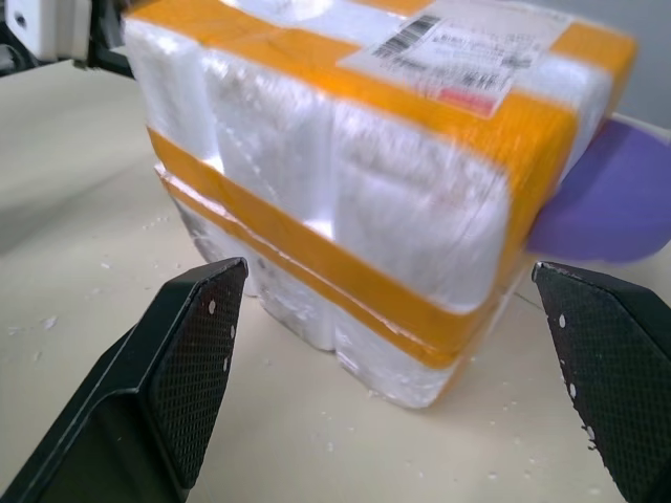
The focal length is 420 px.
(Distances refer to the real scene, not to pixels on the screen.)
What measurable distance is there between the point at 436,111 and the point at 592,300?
0.062 m

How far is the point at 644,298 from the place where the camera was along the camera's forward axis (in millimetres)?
72

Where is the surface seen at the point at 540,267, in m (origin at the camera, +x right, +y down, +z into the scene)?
(0.051, 0.004, 0.100)

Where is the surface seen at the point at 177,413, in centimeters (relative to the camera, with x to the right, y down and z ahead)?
(-2.4, 2.6, 6.4)

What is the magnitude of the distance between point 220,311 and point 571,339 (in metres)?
0.073

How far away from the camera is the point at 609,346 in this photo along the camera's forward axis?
2.88 inches

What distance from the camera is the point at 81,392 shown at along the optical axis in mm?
57

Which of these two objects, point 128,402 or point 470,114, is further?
point 470,114

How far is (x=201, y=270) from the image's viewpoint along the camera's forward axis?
89mm

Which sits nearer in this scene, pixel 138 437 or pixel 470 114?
pixel 138 437

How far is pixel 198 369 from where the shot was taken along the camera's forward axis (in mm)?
72

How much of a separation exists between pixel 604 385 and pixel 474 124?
0.223 ft

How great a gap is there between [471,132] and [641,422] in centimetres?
7.2

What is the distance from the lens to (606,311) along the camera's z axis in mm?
75

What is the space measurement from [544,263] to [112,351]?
3.70 inches

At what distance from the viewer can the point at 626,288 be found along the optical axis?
0.075 m

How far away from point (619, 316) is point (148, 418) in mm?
78

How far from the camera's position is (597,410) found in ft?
0.249

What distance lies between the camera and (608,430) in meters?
0.073

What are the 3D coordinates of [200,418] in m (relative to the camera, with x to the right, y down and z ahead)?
(-0.023, 0.030, 0.072)
